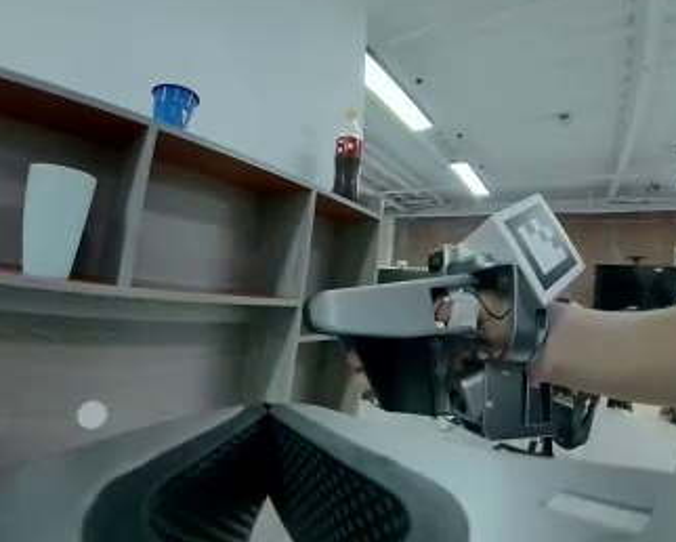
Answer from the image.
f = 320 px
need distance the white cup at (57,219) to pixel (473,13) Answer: My estimate is 2472 mm.
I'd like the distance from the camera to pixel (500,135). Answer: The camera is 3310 mm from pixel (500,135).
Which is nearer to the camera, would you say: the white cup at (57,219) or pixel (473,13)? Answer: Should be the white cup at (57,219).
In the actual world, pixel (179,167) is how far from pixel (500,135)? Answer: Best guess: 3767 mm.
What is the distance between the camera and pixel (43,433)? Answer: 320 mm or so.
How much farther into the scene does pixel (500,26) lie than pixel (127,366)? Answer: Just about 1349 mm.
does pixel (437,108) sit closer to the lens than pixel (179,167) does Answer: No.
